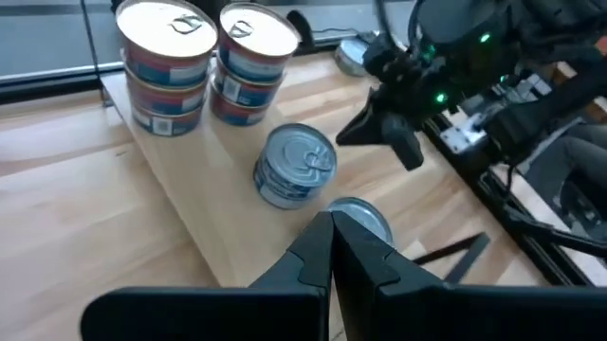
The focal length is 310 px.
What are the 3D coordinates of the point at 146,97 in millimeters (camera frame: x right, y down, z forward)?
(-162, -78, 312)

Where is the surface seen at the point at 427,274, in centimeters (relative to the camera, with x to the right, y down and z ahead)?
(2.5, 2.1, 6.3)

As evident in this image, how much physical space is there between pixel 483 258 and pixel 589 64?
12.97 inches

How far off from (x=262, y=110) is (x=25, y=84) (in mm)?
281

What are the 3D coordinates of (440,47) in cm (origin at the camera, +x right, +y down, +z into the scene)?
(12.0, -11.2, 27.2)

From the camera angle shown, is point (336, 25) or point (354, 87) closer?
point (354, 87)

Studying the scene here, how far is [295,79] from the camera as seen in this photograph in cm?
58.0

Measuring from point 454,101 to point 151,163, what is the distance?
13.38 inches

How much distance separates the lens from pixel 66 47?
1.38 metres

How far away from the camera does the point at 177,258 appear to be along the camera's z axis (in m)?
0.34

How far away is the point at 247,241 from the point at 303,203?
0.260ft

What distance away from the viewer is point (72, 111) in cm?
38.4

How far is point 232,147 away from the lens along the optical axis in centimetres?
39.5

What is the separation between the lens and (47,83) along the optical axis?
0.37m

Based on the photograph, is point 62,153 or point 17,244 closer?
point 17,244

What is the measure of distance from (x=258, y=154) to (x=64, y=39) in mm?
1558

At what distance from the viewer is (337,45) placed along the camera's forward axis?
26.34 inches

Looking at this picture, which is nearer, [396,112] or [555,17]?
[555,17]

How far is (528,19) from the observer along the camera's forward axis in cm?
26.5

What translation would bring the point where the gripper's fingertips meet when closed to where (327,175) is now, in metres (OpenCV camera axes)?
(0.015, -0.016, 0.237)

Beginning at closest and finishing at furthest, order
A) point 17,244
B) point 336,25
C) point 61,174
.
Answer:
point 17,244 → point 61,174 → point 336,25

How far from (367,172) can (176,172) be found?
30.7cm

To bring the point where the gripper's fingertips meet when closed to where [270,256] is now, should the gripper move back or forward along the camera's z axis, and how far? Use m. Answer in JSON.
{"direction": "forward", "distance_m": 0.231}

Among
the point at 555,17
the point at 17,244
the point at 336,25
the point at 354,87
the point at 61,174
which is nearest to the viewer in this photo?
the point at 555,17

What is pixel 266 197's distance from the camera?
0.37m

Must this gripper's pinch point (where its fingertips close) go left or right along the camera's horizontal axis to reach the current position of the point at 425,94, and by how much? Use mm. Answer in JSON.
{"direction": "right", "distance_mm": 120}

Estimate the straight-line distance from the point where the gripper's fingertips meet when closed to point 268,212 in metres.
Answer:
0.27
